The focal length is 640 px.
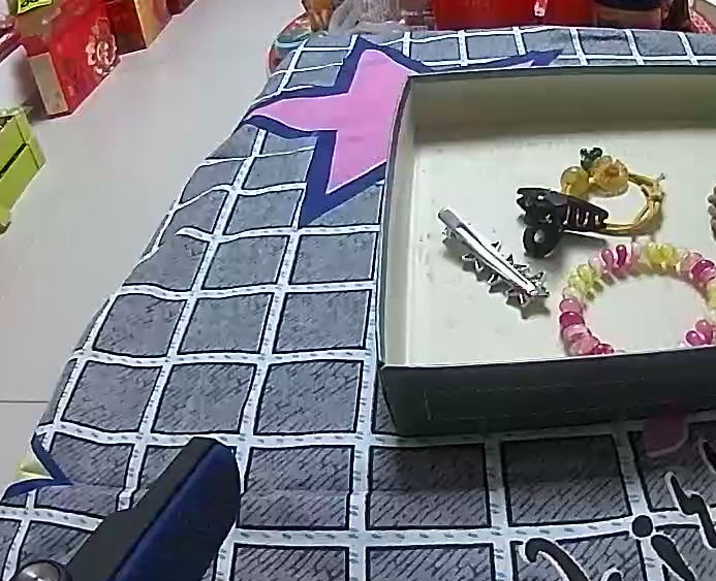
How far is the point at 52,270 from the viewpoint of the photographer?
4.368ft

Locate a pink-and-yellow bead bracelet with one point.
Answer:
(647, 298)

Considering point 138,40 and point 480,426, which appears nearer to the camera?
point 480,426

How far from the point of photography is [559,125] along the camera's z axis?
337mm

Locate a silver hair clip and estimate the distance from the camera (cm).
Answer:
(490, 262), 25.9 cm

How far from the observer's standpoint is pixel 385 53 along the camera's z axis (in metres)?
0.459

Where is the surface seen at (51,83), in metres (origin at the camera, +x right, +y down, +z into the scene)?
(-1.067, -0.661, 1.897)

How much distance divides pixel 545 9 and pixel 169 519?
2.422 feet

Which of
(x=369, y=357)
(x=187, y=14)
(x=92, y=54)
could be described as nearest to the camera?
(x=369, y=357)

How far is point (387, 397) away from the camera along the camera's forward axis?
0.199 metres

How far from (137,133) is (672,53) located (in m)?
1.644

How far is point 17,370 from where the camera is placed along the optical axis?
1.115m

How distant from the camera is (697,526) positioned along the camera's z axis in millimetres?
164

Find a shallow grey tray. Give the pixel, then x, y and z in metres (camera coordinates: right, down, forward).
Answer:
[703, 374], at (0.107, 0.028, 0.178)

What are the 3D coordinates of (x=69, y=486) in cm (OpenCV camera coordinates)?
(-11.3, 7.3, 21.8)

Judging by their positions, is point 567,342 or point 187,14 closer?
point 567,342

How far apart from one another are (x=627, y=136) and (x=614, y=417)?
19.1cm

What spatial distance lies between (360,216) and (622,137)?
151 mm

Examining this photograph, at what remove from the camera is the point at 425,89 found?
0.341 meters

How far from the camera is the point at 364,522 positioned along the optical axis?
0.620 ft
